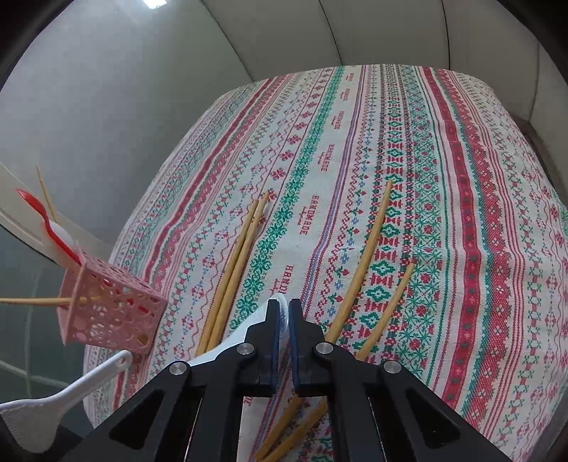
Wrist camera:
The distance from the surface at [258, 67] to the surface at [316, 299] is 97 centimeters.
The surface at [258, 67] is at a depth of 68 centimeters.
The distance from the camera to the surface at [316, 299] is 15 centimeters.
The surface at [306, 164] sits 21 centimeters from the camera.
In this image, the depth of the surface at [460, 293] is roughly 11 centimeters.
In the comparison between the surface at [421, 258] and the surface at [451, 357], the closer to the camera is the surface at [451, 357].
